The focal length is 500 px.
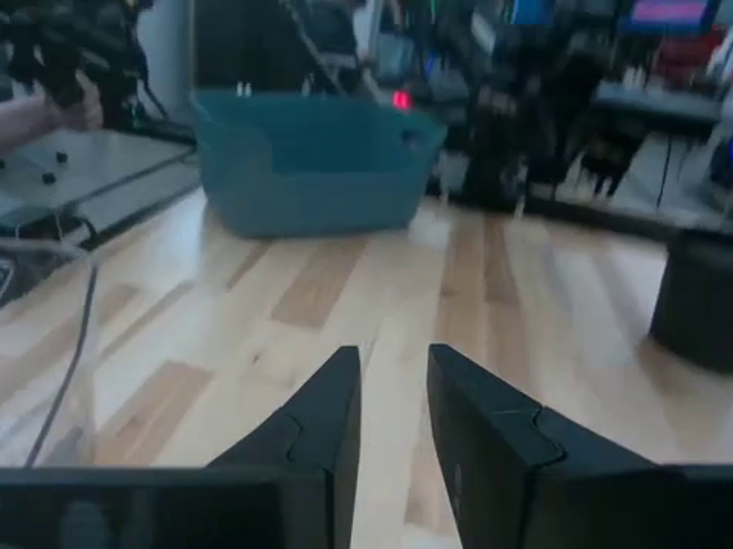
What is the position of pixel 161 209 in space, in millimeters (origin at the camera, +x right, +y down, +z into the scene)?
(-235, -74, 557)

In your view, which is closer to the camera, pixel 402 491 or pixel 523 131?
pixel 402 491

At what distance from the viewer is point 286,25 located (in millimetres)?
691

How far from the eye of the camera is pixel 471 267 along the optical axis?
1.803 ft

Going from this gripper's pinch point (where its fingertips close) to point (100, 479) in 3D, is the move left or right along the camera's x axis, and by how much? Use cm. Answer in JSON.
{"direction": "left", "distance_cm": 2.5}

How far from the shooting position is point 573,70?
0.517 metres

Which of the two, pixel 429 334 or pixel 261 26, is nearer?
pixel 429 334

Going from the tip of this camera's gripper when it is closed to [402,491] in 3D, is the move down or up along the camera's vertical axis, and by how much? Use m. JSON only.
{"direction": "down", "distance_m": 0.102}

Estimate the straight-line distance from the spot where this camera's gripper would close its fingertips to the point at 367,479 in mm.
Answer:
196

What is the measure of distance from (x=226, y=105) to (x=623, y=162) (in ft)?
1.544

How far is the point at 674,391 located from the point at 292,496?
1.467 feet

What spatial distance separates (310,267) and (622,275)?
0.370m

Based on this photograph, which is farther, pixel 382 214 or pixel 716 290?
pixel 382 214

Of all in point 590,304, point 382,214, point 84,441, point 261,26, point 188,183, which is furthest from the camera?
point 261,26

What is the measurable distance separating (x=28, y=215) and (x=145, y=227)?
5.48 inches

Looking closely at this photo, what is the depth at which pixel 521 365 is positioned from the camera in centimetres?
40.1

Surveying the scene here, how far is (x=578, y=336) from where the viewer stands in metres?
0.454

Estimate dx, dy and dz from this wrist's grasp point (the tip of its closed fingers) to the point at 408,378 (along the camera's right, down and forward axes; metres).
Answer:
(0.024, 0.057, 0.254)

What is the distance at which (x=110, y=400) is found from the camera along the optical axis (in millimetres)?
298

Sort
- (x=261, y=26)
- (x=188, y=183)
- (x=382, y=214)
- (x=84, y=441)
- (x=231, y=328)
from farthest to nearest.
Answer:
(x=261, y=26) > (x=188, y=183) > (x=382, y=214) > (x=231, y=328) > (x=84, y=441)

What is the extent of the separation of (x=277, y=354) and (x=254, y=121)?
40.0 centimetres

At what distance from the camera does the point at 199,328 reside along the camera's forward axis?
14.77 inches

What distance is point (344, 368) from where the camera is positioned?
0.303 feet

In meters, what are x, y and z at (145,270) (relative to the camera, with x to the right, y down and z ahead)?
(-0.198, -0.003, 0.436)

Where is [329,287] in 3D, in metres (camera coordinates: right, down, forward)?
(-0.035, 0.012, 0.461)

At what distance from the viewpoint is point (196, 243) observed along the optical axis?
0.496 m

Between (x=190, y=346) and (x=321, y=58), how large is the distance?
20.30 inches
